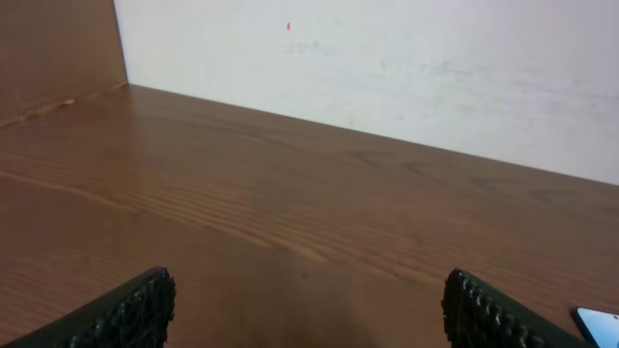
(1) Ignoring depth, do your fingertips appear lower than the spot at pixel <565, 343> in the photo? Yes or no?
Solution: No.
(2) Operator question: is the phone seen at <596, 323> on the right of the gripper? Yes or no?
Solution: yes
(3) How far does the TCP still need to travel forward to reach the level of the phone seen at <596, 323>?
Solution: About 129 mm.
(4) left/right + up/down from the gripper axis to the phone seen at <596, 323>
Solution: Right 265 mm; down 180 mm.
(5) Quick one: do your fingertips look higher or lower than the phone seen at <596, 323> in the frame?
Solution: Higher.
